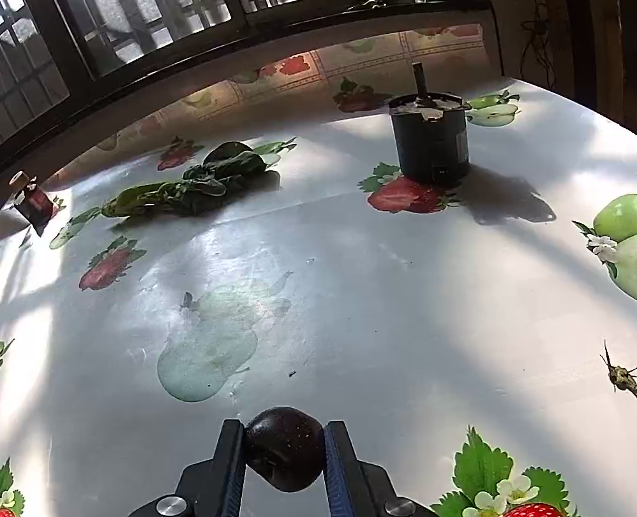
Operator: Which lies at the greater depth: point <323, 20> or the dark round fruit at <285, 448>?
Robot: Point <323, 20>.
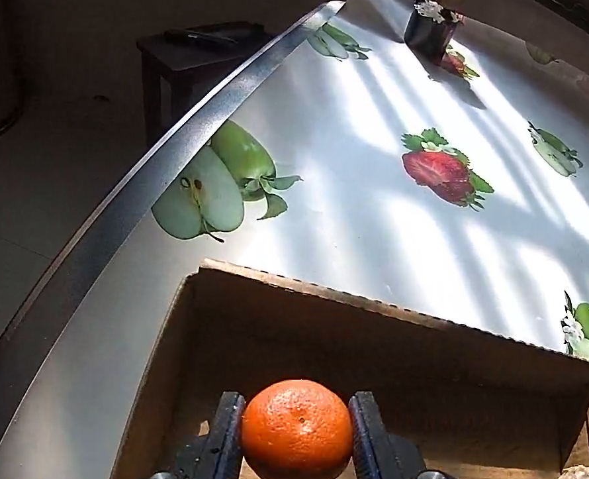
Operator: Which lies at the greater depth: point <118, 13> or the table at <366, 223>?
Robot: Point <118, 13>.
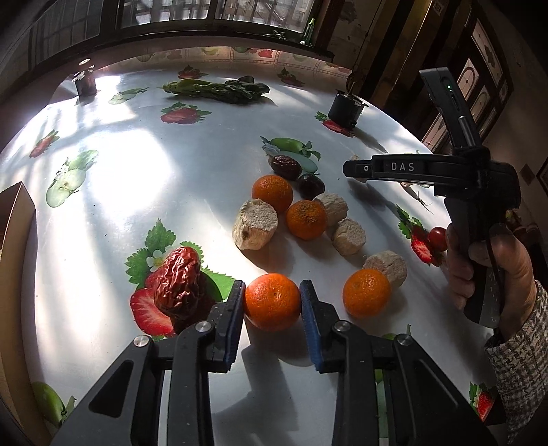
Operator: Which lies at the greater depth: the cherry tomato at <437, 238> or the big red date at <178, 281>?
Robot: The cherry tomato.
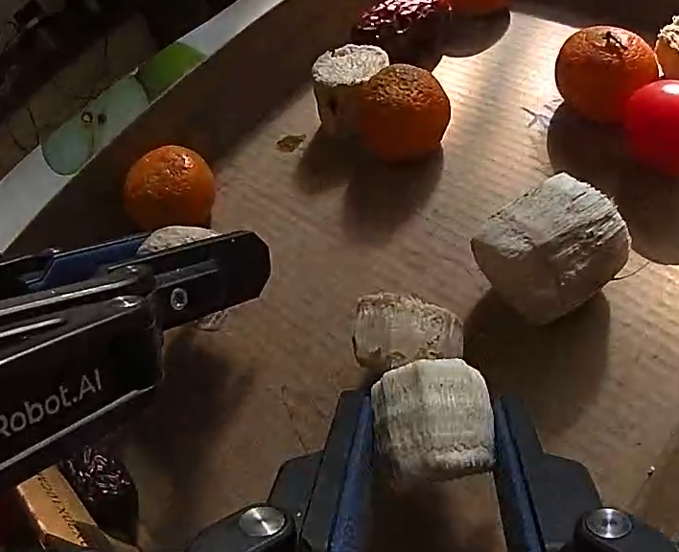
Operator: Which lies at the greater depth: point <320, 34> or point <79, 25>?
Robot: Point <79, 25>.
